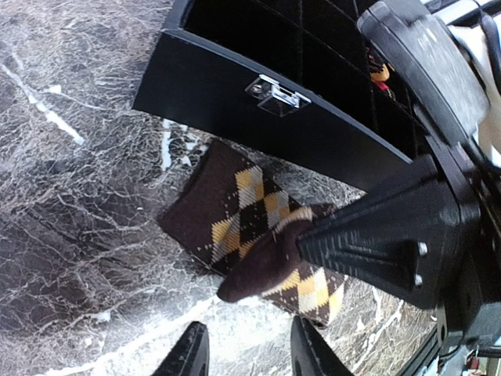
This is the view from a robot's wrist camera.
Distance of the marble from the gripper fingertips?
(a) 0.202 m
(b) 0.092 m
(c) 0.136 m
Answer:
b
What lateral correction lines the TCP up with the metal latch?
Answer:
0.014 m right.
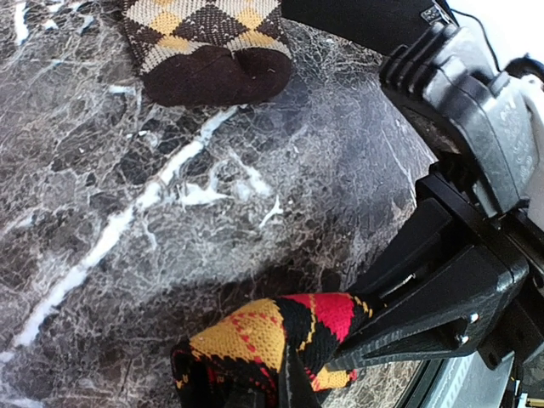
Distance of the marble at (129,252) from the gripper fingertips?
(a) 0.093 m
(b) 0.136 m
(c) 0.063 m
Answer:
c
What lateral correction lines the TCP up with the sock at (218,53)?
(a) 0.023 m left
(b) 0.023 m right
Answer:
a
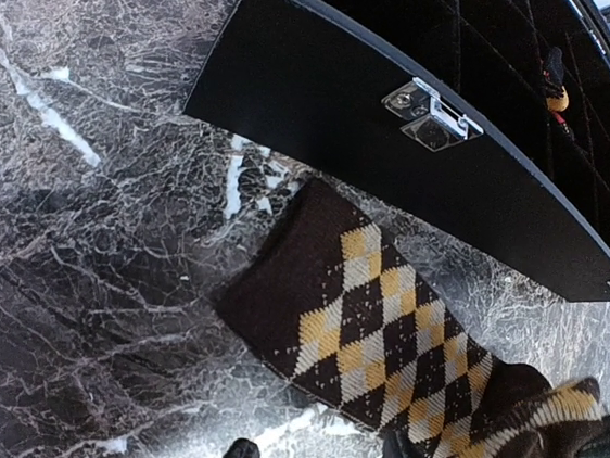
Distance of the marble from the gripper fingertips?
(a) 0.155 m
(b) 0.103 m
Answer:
b
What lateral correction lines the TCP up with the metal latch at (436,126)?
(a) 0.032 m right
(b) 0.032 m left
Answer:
a
